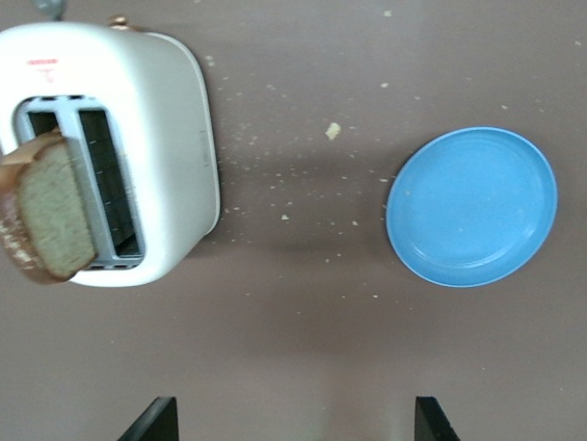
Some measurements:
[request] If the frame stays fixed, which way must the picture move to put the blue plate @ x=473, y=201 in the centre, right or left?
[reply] Left
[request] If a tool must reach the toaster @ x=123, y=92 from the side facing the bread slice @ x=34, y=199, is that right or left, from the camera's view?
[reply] Left
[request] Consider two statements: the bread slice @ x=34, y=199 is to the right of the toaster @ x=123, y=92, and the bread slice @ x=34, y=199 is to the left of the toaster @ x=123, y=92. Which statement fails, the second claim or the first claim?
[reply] The first claim
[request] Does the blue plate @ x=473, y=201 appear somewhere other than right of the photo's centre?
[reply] No
